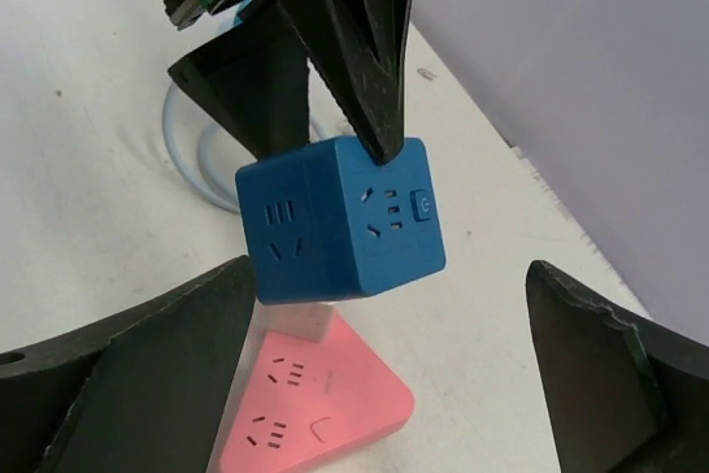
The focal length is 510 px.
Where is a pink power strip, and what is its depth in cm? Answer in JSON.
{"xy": [320, 402], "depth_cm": 34.4}
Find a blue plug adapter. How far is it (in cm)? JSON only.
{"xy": [339, 226], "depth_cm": 17.9}
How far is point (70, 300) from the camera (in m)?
0.345
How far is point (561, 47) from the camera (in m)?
0.649
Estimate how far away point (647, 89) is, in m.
0.584
